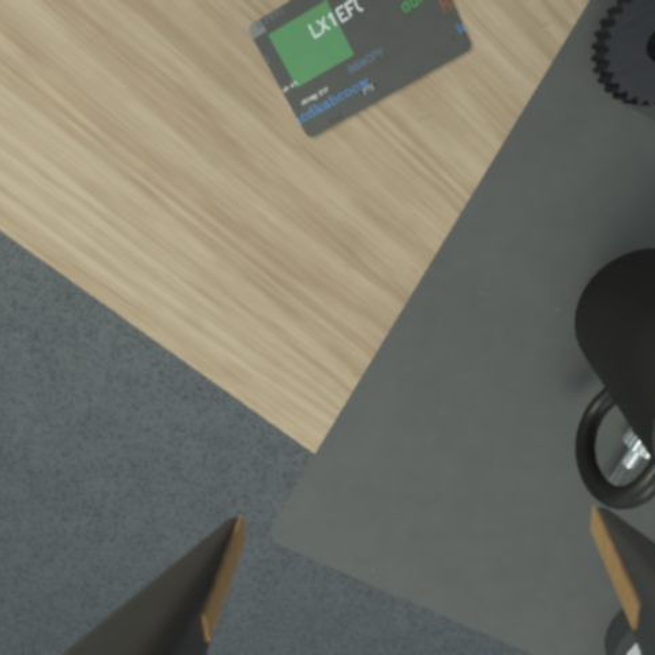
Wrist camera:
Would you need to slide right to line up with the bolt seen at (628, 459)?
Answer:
yes
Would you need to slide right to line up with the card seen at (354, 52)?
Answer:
no
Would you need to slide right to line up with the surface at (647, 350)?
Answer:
yes
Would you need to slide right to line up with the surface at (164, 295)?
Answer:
no
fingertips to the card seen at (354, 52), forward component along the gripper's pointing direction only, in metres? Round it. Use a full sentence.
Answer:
Measured along the approach axis, the fingertips are short of the card seen at (354, 52) by 0.19 metres.
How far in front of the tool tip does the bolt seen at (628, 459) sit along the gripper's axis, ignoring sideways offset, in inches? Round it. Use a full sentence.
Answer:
The gripper's remaining advance to be level with the bolt seen at (628, 459) is 7 inches.
